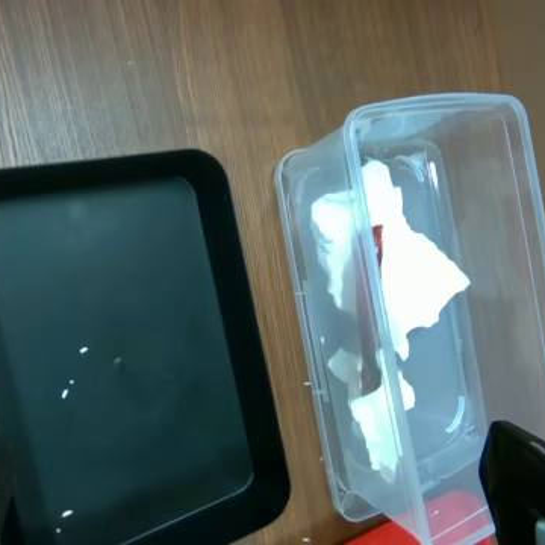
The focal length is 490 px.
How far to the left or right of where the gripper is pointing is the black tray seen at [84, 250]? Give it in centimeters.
left 11.3 centimeters
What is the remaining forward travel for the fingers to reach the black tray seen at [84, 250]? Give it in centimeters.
24.0 centimeters
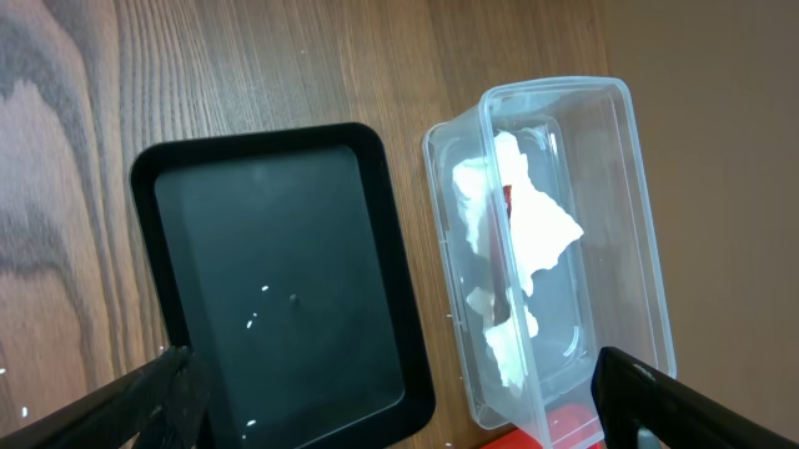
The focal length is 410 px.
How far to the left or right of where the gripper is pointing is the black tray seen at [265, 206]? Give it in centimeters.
left 11.3 centimeters
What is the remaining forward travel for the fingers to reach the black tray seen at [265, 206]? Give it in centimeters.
24.0 centimeters
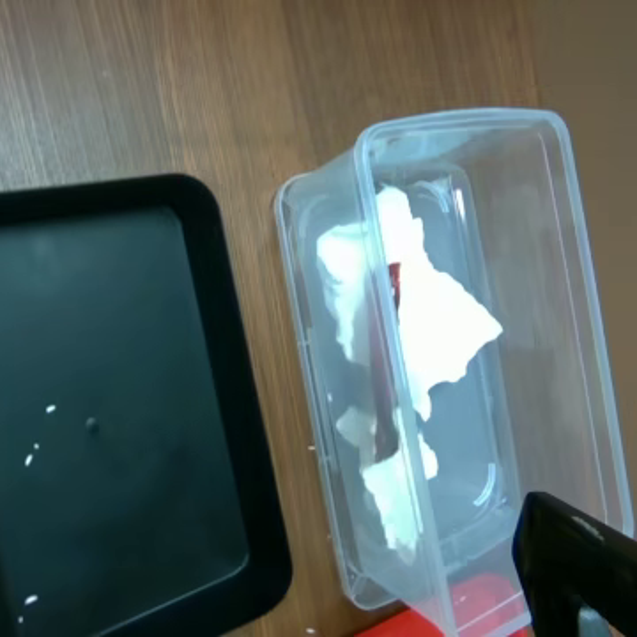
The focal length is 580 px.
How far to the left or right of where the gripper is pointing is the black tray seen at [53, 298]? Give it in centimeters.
left 11.1 centimeters
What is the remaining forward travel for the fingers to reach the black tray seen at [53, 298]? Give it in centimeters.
24.0 centimeters
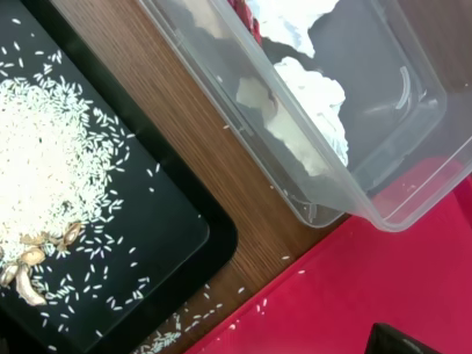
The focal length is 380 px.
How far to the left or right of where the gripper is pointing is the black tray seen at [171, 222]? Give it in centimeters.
left 1.2 centimeters
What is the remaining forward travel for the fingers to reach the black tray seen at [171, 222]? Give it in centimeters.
20.7 centimeters
